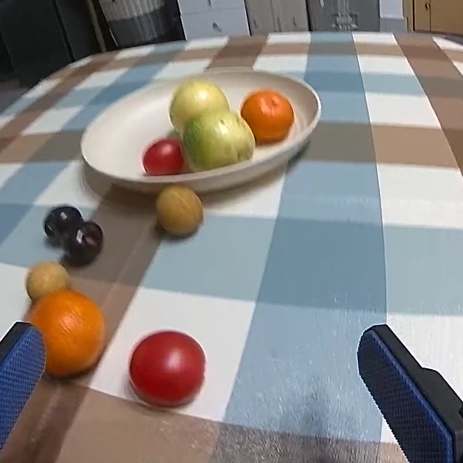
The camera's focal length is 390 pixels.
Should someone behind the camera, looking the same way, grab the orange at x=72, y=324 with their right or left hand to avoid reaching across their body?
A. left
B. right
A
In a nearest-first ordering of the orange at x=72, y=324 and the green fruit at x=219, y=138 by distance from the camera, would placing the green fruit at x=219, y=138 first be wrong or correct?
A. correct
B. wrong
B
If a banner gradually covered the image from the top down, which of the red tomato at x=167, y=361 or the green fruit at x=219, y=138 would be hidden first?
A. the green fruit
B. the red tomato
A
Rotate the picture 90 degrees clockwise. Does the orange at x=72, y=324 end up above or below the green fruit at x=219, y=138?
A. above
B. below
A
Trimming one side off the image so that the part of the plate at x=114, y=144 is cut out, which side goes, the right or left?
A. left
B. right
A
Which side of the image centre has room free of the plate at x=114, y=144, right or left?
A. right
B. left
A
